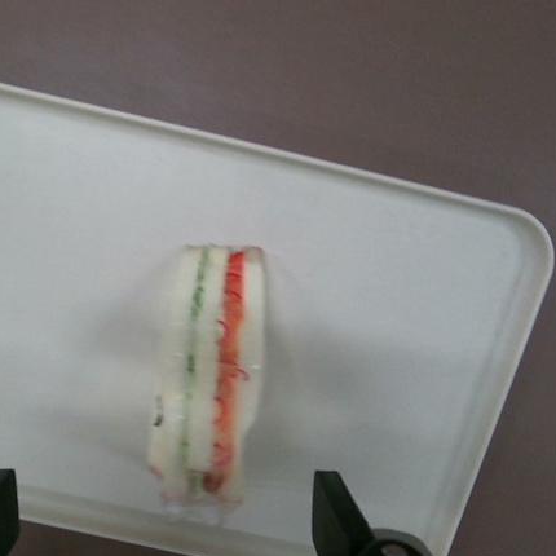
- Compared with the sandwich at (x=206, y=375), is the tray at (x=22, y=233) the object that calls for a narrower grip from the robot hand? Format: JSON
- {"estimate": "no"}
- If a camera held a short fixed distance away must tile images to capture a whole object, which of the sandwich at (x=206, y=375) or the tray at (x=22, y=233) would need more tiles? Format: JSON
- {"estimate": "the tray"}
